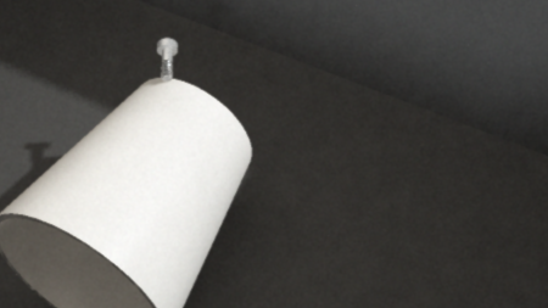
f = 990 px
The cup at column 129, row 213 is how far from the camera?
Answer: 39.8 cm
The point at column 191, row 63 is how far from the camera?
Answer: 56.1 cm
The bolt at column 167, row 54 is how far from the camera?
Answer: 45.4 cm
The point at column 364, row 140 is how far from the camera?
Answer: 52.7 cm
